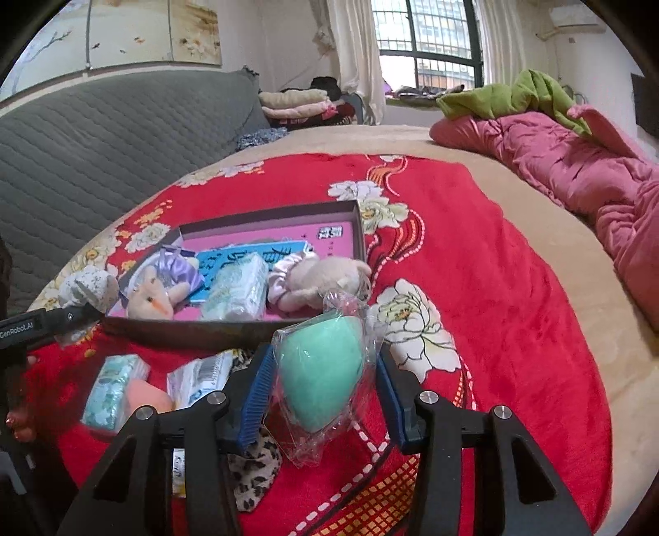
Input: Is the point at x=295, y=219 out past 21 inches from the camera?
Output: No
Input: Is the point at x=375, y=179 out past 8 inches from the camera?
Output: Yes
Input: Is the point at x=232, y=170 out past 50 inches from the camera?
Output: No
Input: Is the point at x=435, y=237 out past 20 inches from the camera?
Output: No
Input: Is the point at x=272, y=82 out past 30 inches from the camera?
Output: Yes
Input: Is the point at x=361, y=295 out past 10 inches from the camera?
Output: No
Input: Based on this photo, what's the distance between the point at x=265, y=94 and the point at x=295, y=219? Use inches.
Output: Close to 70.6 inches.
Input: camera to the point at x=265, y=94 distance pls
Use inches.
Output: About 58.8 inches from the camera.
